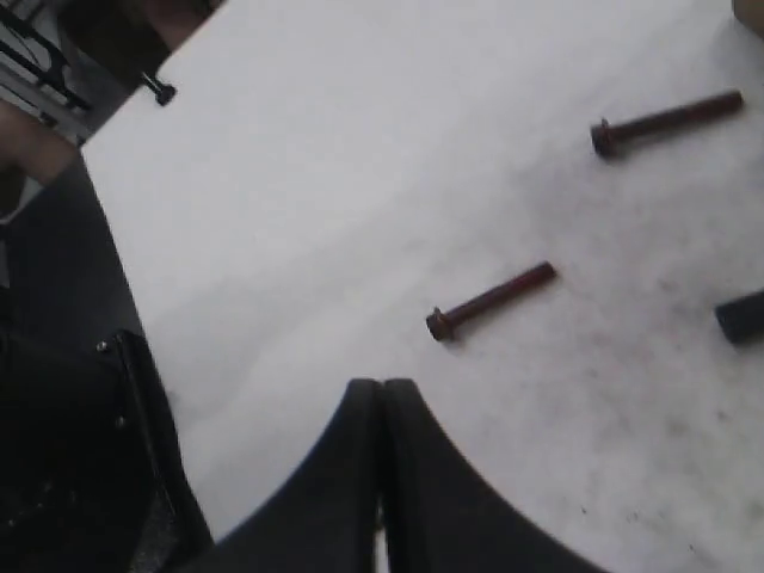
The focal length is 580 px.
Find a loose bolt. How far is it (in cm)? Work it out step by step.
Location: (491, 300)
Edge pixels: (429, 330), (557, 275)
Size in pixels = sqrt((557 - 429)^2 + (330 - 275)^2) = 139 px
Real size ≈ 7.5 cm
Distance from the camera = focal length * real size / size in pixels = 580 * 7.5 / 139 = 31.3 cm
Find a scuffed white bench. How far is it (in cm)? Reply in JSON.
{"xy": [357, 145], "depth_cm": 43.1}
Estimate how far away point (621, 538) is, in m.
0.252
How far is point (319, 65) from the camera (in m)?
0.493
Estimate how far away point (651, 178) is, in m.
0.313
